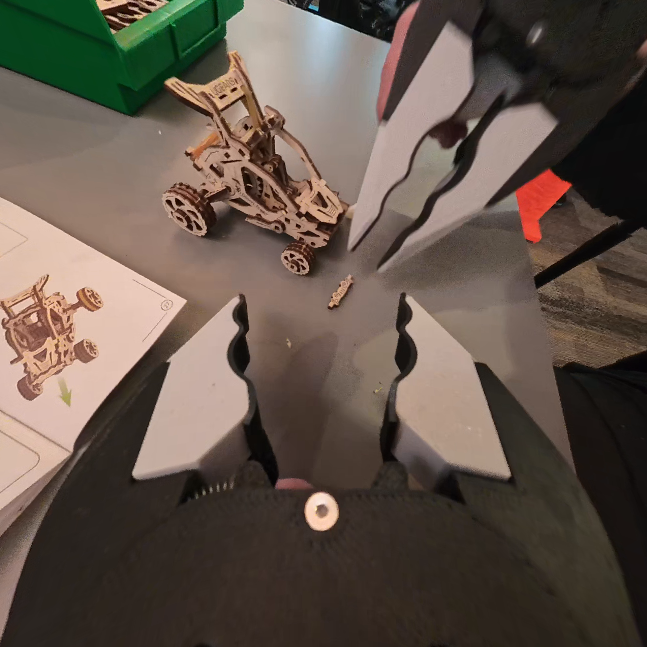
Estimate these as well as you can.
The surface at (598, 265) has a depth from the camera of 57 in.
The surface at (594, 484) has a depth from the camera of 7 in.
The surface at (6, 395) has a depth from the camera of 5 in.
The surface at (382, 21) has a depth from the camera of 72 in.
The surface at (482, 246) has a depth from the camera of 10 in.
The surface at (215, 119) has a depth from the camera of 6 in.
